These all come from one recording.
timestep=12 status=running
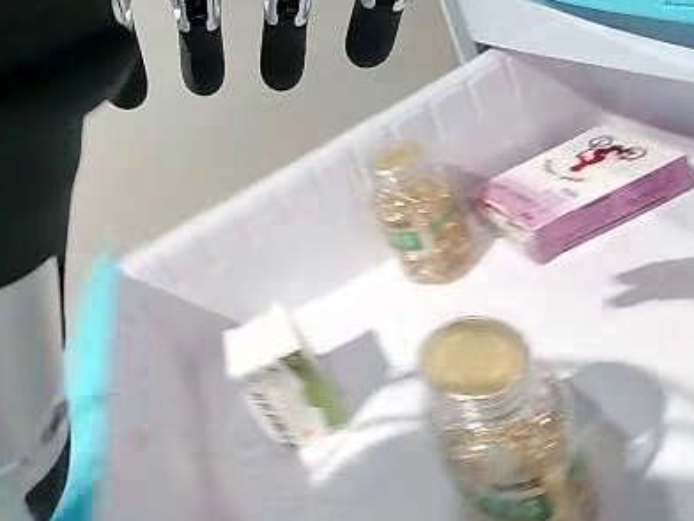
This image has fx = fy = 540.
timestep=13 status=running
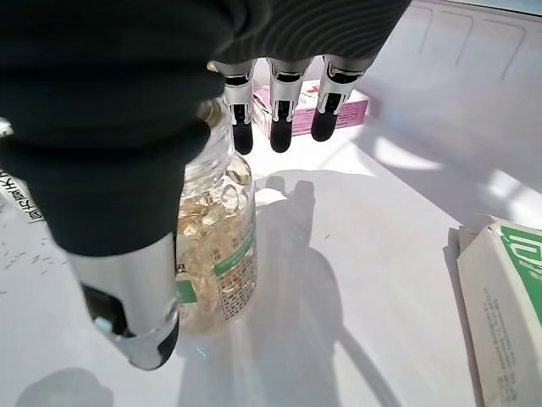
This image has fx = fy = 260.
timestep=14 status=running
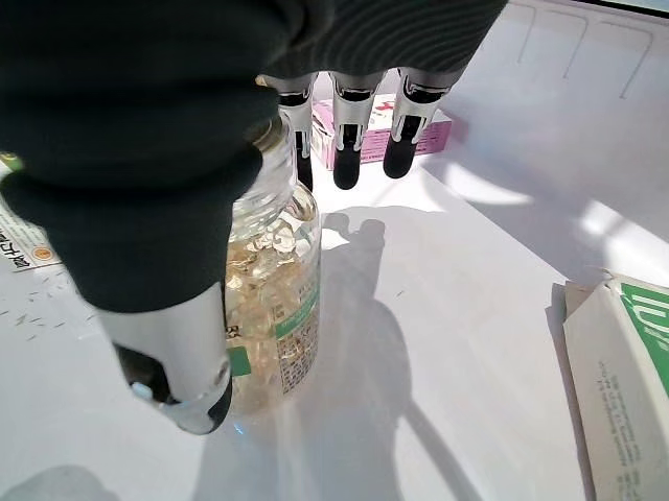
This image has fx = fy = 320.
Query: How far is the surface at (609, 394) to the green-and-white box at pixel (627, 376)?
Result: Approximately 1.0 cm.
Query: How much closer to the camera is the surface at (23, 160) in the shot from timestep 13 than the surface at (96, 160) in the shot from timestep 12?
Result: 59.1 cm.
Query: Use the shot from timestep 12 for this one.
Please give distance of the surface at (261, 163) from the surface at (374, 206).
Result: Approximately 32.6 cm.
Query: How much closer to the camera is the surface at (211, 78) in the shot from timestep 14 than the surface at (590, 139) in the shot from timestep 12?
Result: 38.8 cm.
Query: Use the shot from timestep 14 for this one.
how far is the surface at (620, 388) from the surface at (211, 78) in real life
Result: Approximately 16.1 cm.
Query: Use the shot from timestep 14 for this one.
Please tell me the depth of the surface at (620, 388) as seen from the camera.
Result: Approximately 11.7 cm.
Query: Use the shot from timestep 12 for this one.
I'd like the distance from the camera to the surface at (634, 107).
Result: Approximately 42.5 cm.
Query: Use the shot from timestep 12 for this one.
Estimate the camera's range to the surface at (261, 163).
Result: Approximately 70.6 cm.
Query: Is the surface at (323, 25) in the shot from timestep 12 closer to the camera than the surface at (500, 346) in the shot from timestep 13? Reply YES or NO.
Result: NO.
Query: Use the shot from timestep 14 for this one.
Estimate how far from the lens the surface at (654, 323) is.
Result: Approximately 12.7 cm.
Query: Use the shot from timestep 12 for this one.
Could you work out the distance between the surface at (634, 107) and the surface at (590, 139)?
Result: Approximately 3.5 cm.
